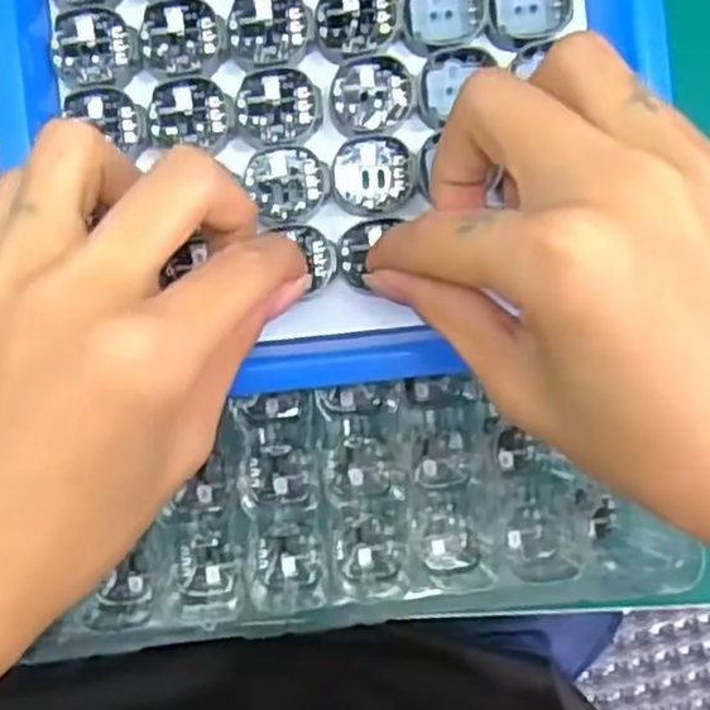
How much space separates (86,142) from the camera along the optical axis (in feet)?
0.683

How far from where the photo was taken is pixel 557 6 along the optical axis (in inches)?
11.53

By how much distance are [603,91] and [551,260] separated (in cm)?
5.6

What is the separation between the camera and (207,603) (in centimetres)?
30.8

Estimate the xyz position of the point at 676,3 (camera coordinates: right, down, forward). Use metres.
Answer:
(0.161, -0.176, 0.431)

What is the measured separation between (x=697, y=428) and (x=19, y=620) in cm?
17.2

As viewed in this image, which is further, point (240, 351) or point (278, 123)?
point (278, 123)

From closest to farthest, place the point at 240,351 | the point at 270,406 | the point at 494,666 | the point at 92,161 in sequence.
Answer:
the point at 92,161 → the point at 240,351 → the point at 270,406 → the point at 494,666

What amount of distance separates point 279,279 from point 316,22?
0.099m

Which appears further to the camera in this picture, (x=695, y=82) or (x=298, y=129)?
(x=695, y=82)

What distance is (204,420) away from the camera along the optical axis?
232 mm

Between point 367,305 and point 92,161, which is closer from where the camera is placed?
point 92,161

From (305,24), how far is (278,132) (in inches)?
1.45

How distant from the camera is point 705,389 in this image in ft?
0.616

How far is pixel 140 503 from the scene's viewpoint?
0.696 ft

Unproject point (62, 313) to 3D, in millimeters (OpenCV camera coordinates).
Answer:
(-69, -10, 190)

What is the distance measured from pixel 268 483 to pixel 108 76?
16.2cm

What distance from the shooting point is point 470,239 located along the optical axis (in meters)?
0.208

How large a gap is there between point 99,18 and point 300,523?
19.9 centimetres

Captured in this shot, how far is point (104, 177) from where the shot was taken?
216 mm

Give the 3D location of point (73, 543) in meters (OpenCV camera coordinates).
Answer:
(-0.071, 0.048, 0.202)

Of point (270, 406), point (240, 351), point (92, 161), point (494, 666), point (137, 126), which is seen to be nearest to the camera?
point (92, 161)

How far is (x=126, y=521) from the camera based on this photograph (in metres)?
0.210
